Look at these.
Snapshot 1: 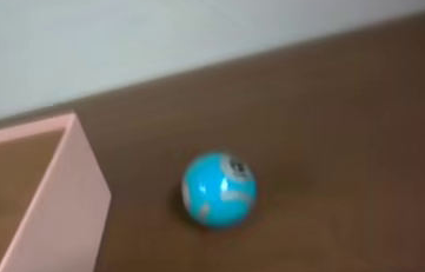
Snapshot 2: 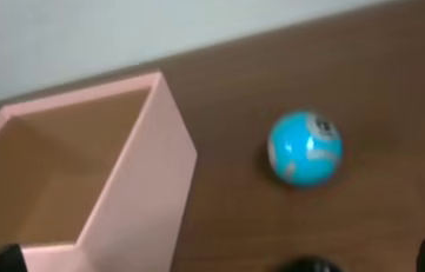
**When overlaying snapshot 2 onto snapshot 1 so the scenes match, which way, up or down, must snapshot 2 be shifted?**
down

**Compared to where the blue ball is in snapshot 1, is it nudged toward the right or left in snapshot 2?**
right

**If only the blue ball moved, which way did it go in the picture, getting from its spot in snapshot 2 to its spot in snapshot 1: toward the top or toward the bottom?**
toward the bottom

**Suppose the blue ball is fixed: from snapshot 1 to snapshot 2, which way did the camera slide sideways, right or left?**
left

